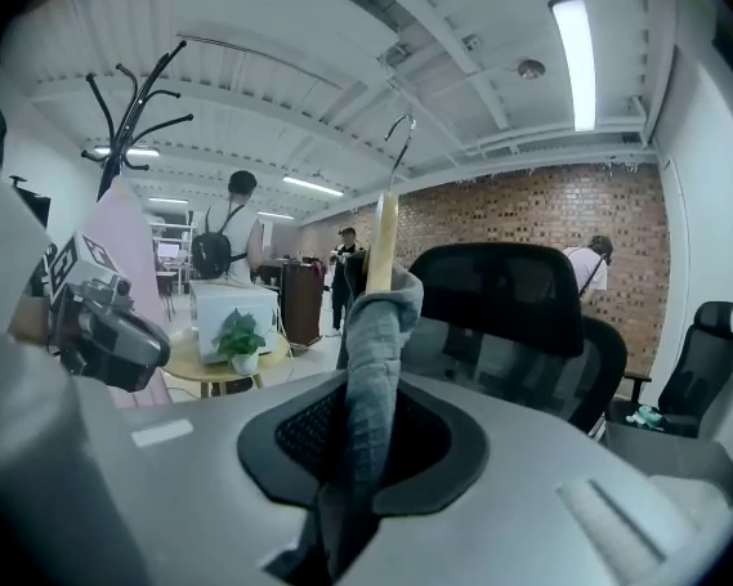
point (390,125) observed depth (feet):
6.3
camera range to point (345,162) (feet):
9.8
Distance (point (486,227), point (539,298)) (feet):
7.7
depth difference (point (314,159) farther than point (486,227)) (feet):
2.6
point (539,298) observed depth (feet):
0.8
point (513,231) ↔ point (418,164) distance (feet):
6.3
